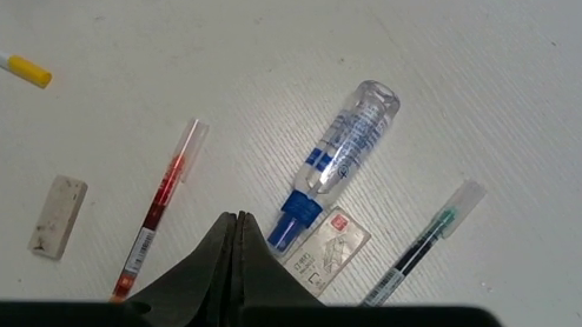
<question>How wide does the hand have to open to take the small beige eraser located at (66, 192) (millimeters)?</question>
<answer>23mm</answer>
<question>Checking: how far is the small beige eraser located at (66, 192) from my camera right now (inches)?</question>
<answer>12.3in</answer>
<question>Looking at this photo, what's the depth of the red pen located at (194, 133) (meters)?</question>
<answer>0.330m</answer>
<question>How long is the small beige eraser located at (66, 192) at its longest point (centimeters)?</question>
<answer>5.3cm</answer>
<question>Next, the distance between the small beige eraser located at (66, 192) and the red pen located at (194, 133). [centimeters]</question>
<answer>9.6cm</answer>
